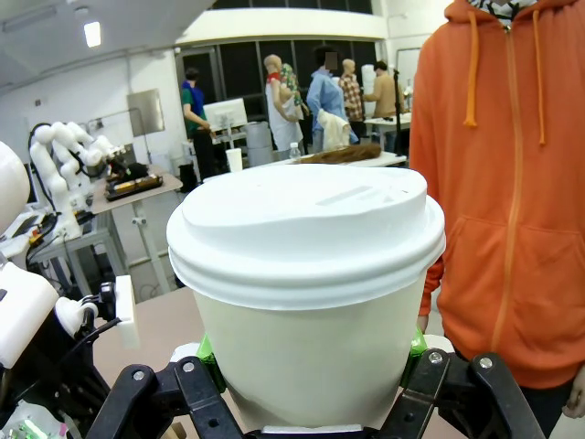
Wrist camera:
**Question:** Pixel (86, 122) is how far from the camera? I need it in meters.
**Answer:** 4.945 meters

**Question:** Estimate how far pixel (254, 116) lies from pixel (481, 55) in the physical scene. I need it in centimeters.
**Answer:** 661.1 centimeters

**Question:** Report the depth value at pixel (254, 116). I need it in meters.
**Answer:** 6.547 meters

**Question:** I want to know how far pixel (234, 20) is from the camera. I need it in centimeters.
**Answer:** 557.6 centimeters

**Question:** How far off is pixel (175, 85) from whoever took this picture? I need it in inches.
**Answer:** 222.9 inches

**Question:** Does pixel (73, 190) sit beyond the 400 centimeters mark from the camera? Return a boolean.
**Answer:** false

